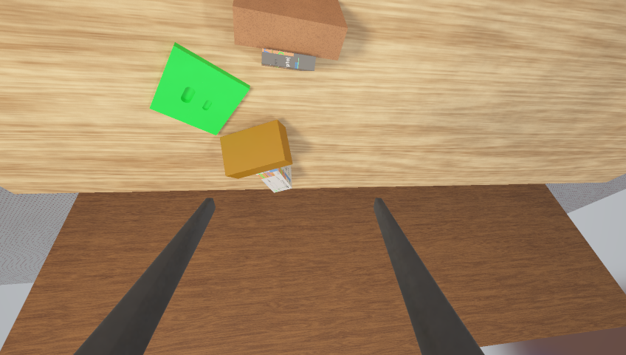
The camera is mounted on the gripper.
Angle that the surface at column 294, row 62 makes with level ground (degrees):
33 degrees
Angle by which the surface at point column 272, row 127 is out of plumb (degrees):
23 degrees
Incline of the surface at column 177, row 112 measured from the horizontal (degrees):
0 degrees
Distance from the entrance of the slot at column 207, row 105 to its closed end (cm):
0.5 cm
